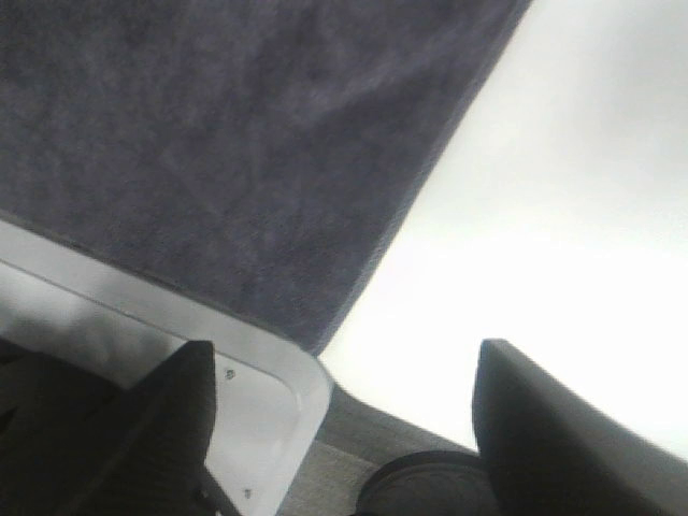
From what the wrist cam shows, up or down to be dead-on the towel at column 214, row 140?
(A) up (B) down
A
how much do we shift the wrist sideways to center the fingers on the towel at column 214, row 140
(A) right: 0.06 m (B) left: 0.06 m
B
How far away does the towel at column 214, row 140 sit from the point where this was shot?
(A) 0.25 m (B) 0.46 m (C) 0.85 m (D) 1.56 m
A
